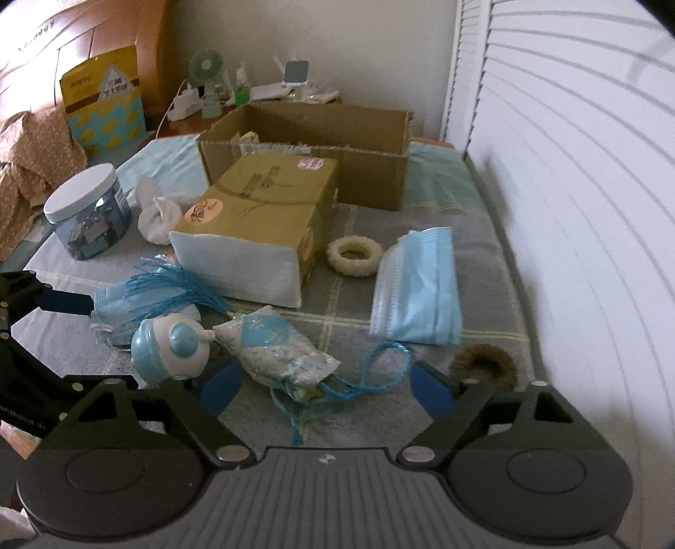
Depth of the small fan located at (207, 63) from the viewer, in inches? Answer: ~25.9 in
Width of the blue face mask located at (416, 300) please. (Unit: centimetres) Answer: ~5.5 cm
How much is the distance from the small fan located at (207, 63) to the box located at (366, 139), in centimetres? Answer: ~63.4 cm
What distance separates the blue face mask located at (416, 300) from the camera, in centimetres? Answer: ~19.8 cm
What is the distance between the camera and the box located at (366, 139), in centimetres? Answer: ~38.1 cm
